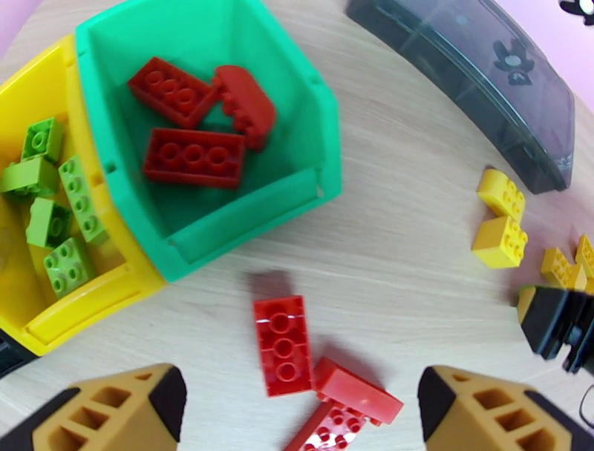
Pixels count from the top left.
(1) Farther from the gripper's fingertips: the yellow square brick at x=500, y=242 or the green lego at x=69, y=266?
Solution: the yellow square brick
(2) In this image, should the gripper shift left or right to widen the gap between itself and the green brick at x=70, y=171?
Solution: right
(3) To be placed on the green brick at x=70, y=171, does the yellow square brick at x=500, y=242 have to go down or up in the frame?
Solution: up
